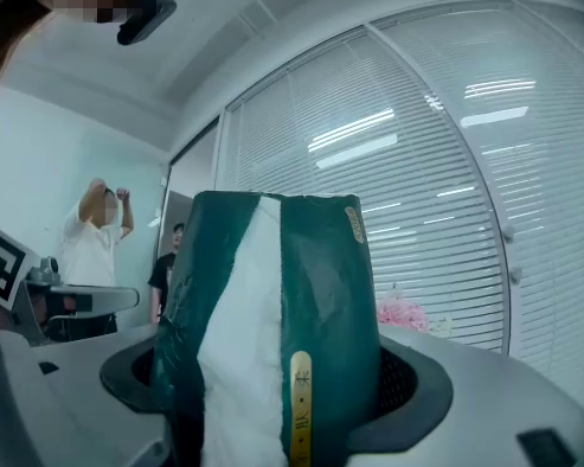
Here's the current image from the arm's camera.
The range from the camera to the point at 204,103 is 1350 millimetres.
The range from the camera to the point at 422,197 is 447 millimetres.
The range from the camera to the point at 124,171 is 1124 millimetres.
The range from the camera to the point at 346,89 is 648 millimetres.
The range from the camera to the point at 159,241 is 1358 millimetres.
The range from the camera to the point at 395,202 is 486 millimetres.
